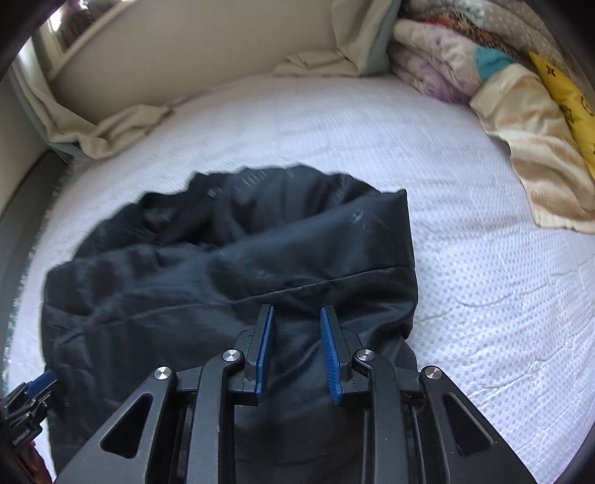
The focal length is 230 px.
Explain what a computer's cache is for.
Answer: A cache keeps frequently used data close at hand so the computer can get to it faster.
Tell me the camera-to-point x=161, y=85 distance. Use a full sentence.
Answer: Looking through the camera, point x=161, y=85 is about 53.5 cm away.
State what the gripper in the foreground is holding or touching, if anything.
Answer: The gripper's jaws are open and over the black fabric, with nothing clearly gripped between them.
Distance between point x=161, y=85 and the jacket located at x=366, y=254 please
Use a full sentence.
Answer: The segment joining point x=161, y=85 and the jacket located at x=366, y=254 has a length of 88.0 cm.
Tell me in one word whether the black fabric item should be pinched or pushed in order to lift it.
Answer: Pinched
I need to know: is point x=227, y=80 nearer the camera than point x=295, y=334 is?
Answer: no
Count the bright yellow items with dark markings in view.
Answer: There is one bright yellow item with dark markings.
